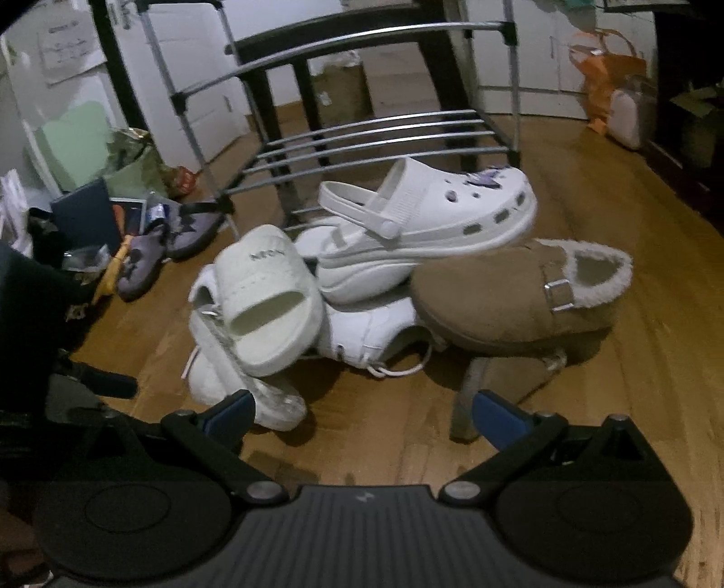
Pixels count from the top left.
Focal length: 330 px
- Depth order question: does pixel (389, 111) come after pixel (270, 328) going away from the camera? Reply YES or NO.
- YES
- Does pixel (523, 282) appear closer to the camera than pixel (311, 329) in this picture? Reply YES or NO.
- YES
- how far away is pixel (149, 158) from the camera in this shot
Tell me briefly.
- Around 82.4 cm.
